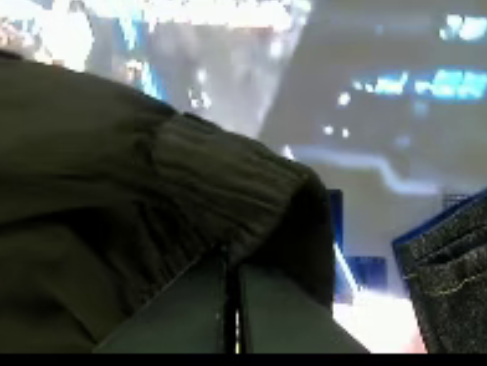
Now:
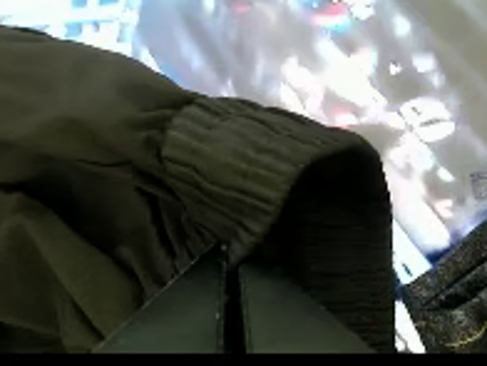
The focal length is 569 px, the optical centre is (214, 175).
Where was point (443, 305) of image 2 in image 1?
[432, 261]
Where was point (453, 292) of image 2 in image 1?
[442, 253]
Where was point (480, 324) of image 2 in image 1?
[460, 280]
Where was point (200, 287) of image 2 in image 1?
on the gripper
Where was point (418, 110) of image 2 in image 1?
moved
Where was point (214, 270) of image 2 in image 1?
on the gripper
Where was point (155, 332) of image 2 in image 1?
on the gripper
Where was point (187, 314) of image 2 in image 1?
on the gripper
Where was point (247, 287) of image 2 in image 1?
on the gripper
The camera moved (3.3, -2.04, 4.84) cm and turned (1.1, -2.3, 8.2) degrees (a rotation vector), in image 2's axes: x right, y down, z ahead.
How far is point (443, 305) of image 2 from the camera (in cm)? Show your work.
Same point in image 1: (432, 261)
Lens distortion: small
Without the rotation = (432, 261) rotated by (-1.1, 2.3, -8.2) degrees = (470, 239)
Parallax in y = 239 - 305 = -66 px
Pixels from centre = 239 - 175 = 64 px
Depth = (focal length · move down - pixels from centre · move ahead) / parallax = (569 · (-2.04) - 64 · 4.84) / (-66) = (-1160.76 - 309.76) / (-66) = -1470.52 / (-66) = 22.3 cm
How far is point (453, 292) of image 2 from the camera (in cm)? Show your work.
Same point in image 1: (442, 253)
Lens distortion: small
Without the rotation = (442, 253) rotated by (-1.1, 2.3, -8.2) degrees = (479, 230)
Parallax in y = 230 - 292 = -62 px
Pixels from centre = 230 - 175 = 55 px
Depth = (focal length · move down - pixels from centre · move ahead) / parallax = (569 · (-2.04) - 55 · 4.84) / (-62) = (-1160.76 - 266.2) / (-62) = -1426.96 / (-62) = 23.0 cm
